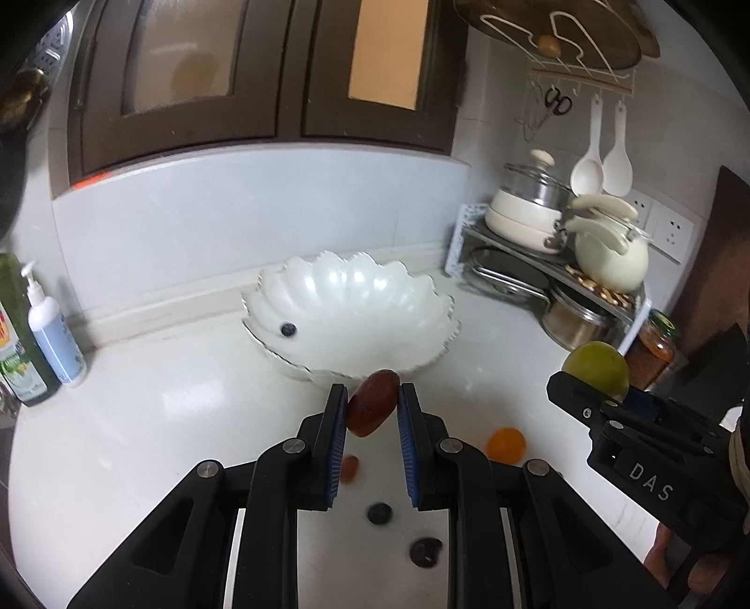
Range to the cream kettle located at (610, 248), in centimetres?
Approximately 31 cm
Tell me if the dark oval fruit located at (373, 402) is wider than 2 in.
No
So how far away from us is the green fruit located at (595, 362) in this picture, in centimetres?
Approximately 13 cm
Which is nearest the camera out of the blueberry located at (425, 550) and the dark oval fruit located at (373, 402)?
The dark oval fruit
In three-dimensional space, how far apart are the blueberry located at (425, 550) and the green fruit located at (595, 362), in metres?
Approximately 0.19 m
